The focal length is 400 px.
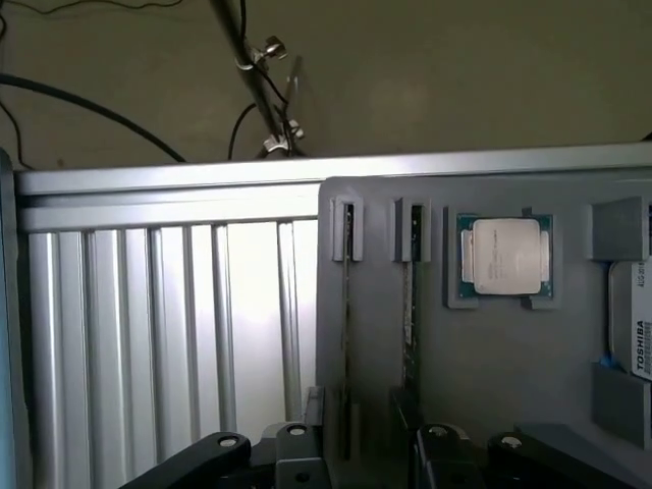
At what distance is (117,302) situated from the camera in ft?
0.80

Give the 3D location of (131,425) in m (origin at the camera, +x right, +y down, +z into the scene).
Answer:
(-0.117, 0.107, 0.240)

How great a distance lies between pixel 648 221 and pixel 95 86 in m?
1.29

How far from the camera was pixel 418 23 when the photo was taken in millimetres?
1119

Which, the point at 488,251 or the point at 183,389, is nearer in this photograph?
the point at 488,251

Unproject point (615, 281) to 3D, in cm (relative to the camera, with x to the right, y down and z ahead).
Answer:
(16.2, 1.8, 22.1)

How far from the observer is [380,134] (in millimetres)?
1097

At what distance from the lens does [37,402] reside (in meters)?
0.24

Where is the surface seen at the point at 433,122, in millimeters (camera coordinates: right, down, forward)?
(298, -349, 1102)

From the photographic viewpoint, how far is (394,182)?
0.23 m

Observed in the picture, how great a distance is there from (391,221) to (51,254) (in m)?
0.21

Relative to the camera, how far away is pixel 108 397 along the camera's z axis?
24.1cm

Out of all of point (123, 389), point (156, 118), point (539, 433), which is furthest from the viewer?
point (156, 118)

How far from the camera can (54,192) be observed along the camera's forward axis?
243 mm

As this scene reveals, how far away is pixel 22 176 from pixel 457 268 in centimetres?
26.5

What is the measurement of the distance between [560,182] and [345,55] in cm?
101.0

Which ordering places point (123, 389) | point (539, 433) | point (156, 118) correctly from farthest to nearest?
1. point (156, 118)
2. point (123, 389)
3. point (539, 433)

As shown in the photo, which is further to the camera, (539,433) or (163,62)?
(163,62)

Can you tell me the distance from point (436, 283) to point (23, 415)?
9.51 inches

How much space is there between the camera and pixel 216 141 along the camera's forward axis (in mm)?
1093

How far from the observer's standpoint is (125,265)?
244 mm

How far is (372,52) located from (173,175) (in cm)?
102.8

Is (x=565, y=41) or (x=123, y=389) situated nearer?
(x=123, y=389)
